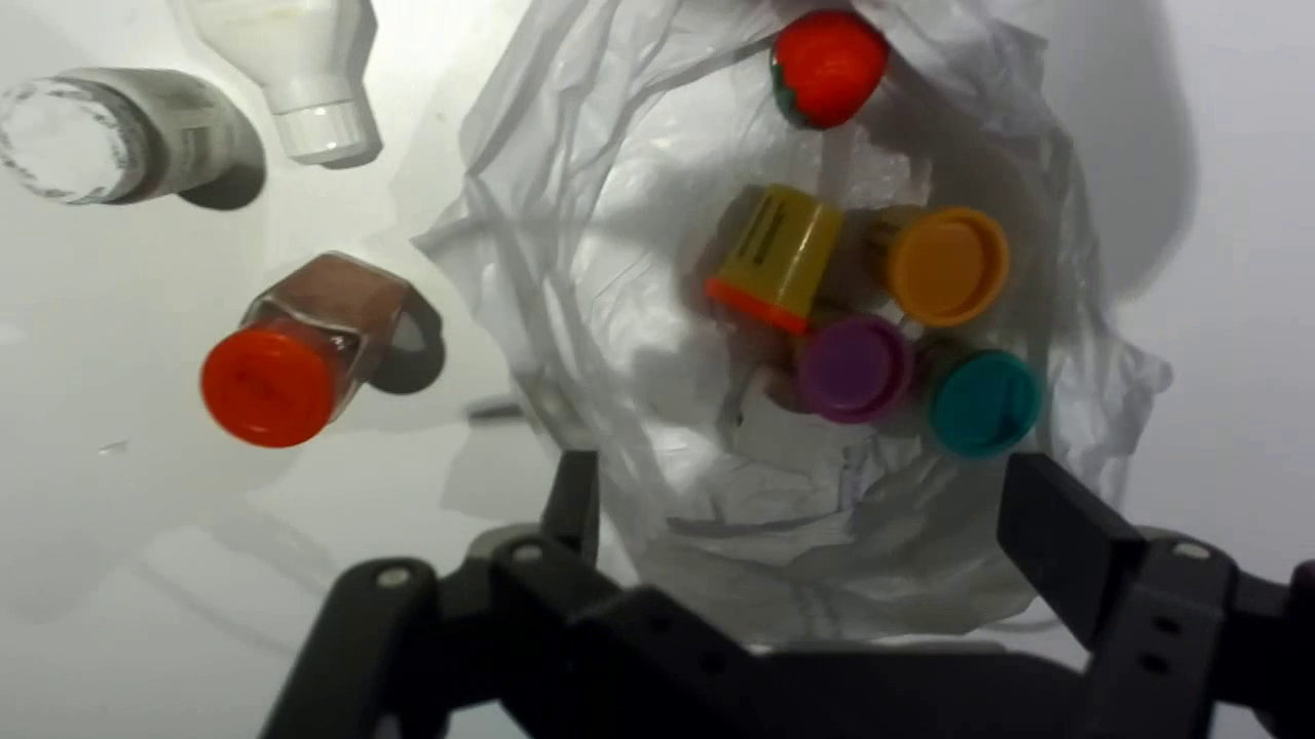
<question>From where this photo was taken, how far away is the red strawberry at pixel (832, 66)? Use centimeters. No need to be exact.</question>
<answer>30 centimeters</answer>
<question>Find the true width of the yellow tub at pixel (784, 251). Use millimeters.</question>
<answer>42 millimeters</answer>
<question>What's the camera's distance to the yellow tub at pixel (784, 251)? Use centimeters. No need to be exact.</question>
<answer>33 centimeters</answer>
